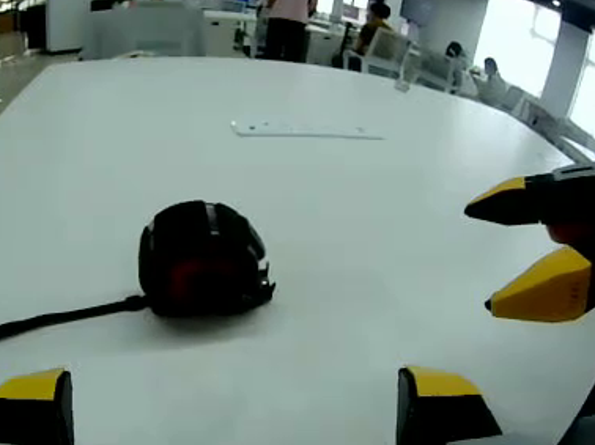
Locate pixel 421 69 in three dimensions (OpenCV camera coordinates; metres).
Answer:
(1.507, -1.754, 3.443)

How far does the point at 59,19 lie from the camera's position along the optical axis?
3539 mm

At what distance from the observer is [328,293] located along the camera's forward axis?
296mm

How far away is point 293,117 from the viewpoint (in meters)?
0.624

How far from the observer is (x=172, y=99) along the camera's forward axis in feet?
1.930

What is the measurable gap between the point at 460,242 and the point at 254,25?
133.07 inches

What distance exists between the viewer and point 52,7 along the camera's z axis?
3348 millimetres

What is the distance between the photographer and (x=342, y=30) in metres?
3.506

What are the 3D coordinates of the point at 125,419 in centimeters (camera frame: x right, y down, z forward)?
(-10.5, 12.8, 16.5)

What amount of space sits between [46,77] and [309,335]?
869 mm

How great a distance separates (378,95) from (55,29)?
17.961 feet

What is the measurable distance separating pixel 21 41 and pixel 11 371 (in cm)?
608.1

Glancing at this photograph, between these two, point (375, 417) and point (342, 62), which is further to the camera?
point (342, 62)

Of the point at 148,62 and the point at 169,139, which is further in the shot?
the point at 148,62

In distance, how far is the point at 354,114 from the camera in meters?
0.734

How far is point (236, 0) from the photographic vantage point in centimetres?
452.9

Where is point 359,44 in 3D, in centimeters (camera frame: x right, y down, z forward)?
(69.2, -180.2, 304.1)

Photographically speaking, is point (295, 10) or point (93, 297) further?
point (295, 10)

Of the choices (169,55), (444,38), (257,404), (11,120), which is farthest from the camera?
(444,38)

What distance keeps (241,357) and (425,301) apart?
19.3 centimetres

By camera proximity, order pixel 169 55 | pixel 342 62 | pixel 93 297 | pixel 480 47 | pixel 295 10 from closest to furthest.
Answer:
pixel 93 297 → pixel 169 55 → pixel 295 10 → pixel 342 62 → pixel 480 47

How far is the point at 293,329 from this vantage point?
0.257m

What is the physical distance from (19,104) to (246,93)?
0.503m
